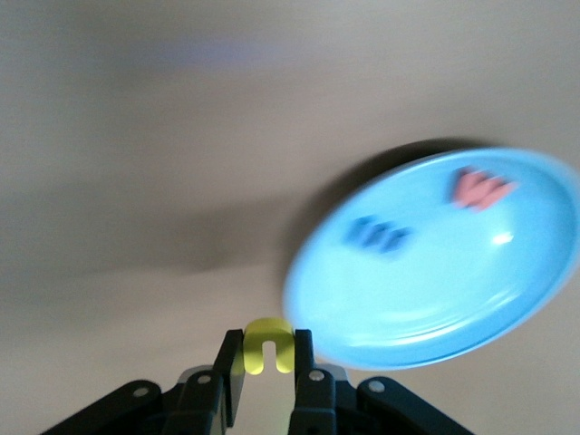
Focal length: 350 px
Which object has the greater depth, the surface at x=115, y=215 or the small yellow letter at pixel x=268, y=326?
The surface at x=115, y=215 is deeper.
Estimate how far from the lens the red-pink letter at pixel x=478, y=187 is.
20.5 cm.
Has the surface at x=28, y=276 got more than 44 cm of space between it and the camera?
No.
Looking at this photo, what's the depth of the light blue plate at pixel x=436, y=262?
25.2 cm or so.
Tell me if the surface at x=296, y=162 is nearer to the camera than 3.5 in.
No.
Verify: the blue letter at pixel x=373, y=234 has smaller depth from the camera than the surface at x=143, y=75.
No.
